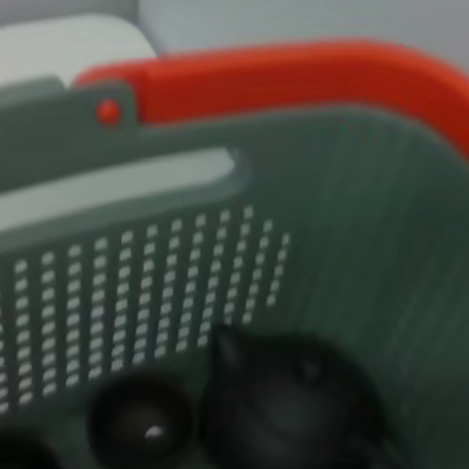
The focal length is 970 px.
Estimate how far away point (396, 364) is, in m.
0.436
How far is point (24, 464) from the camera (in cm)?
40.2
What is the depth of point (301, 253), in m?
0.421
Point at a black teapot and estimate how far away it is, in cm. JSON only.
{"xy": [293, 429], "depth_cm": 40.4}
